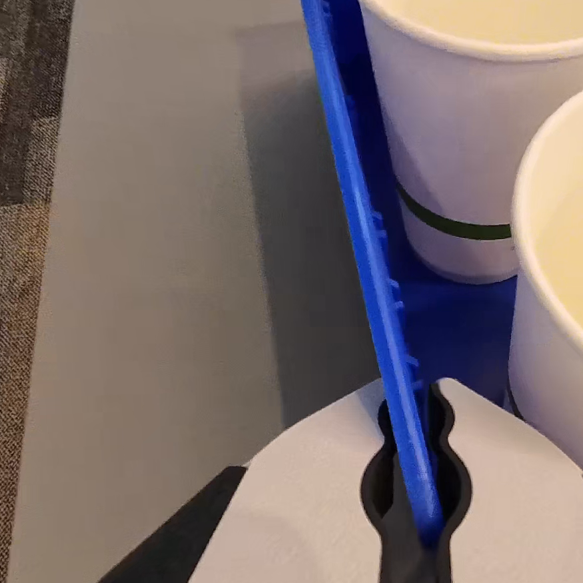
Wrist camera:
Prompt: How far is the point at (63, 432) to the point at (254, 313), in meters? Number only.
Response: 0.09

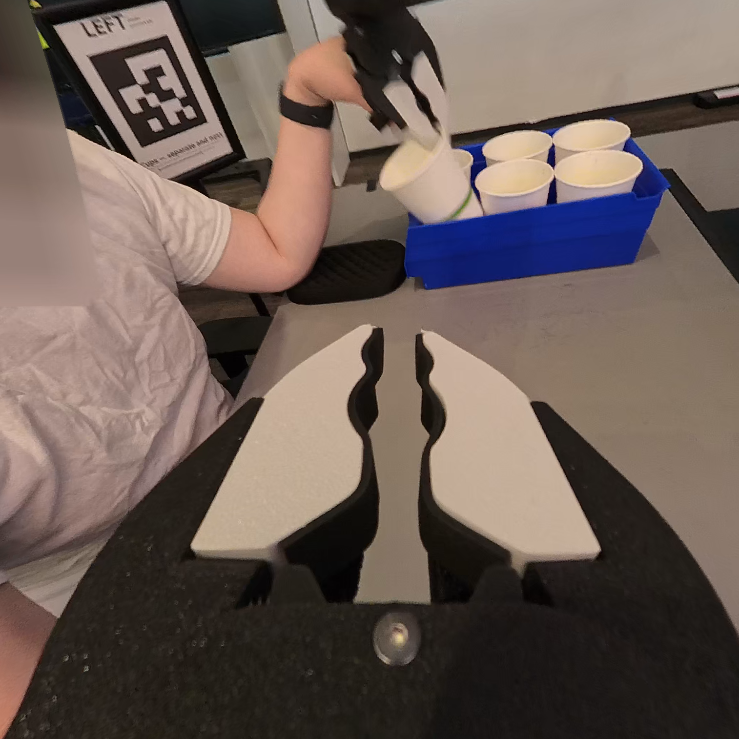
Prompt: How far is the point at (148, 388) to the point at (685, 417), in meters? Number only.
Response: 0.52

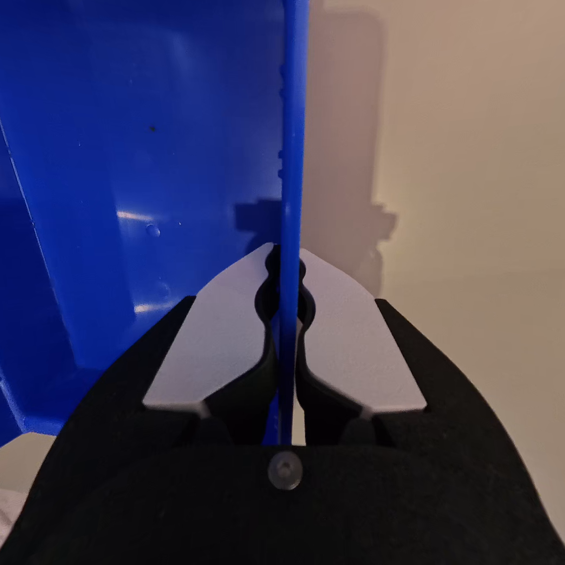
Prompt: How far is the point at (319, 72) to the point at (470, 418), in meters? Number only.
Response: 0.16

